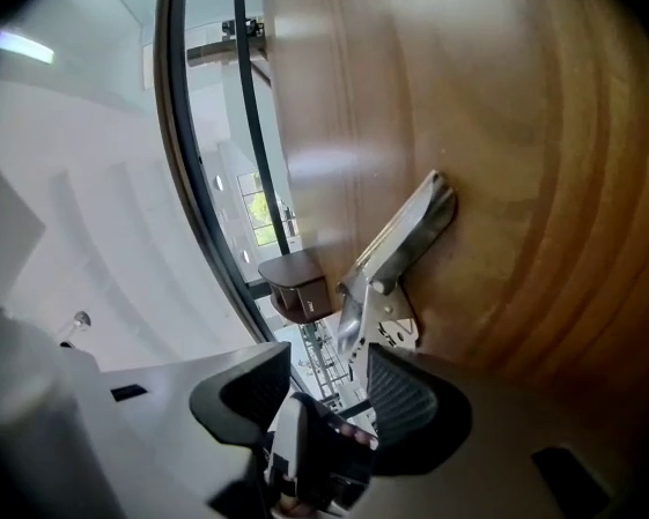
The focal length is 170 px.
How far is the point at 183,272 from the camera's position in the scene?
13.086ft

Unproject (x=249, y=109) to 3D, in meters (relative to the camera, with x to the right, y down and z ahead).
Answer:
(-0.209, -0.409, 0.375)

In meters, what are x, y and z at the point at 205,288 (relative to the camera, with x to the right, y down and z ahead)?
(-3.661, 0.875, 4.811)

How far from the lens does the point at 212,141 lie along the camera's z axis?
14.711 ft

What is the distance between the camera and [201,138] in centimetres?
369.4

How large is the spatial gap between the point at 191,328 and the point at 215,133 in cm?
526.5

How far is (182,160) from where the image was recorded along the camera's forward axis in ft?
1.168

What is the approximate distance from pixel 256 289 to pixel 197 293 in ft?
16.863

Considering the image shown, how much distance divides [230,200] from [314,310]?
270.29 inches

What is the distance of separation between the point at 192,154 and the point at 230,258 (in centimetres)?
32.9

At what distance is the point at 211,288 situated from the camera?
5071mm

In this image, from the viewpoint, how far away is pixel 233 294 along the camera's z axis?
0.582 meters

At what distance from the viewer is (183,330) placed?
3401mm

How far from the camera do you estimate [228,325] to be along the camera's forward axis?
210.22 inches

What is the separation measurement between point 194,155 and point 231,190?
664.6 cm

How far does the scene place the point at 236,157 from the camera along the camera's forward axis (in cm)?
551.8

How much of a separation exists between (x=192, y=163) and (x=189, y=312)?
194.58 inches

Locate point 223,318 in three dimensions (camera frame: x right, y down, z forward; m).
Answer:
(-3.348, 1.941, 5.249)
